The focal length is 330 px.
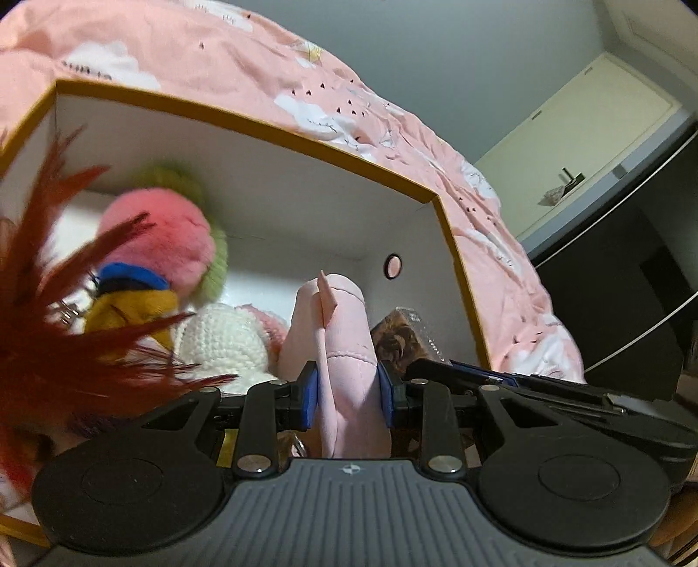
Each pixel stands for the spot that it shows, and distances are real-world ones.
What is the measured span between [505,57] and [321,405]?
99.77 inches

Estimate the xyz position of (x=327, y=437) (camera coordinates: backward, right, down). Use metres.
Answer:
(-0.116, -0.009, 0.056)

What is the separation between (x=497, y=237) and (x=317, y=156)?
706 mm

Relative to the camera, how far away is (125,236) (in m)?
0.106

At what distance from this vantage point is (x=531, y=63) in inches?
66.27

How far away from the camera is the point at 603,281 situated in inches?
62.61

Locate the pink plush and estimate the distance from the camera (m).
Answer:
(338, 340), 0.144 m

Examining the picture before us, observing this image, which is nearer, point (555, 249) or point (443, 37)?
point (443, 37)

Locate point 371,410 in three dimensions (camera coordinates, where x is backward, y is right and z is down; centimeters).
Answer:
(-12.4, 0.8, 4.7)

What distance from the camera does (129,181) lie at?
0.179 metres

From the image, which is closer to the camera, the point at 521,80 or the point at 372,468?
the point at 372,468

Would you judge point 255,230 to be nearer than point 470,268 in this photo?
Yes

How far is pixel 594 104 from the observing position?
161.4 centimetres

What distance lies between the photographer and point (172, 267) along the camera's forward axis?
0.171 m

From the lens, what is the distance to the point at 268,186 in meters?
0.217

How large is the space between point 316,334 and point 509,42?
2497 millimetres

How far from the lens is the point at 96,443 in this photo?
5.4 cm

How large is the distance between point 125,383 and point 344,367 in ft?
0.286
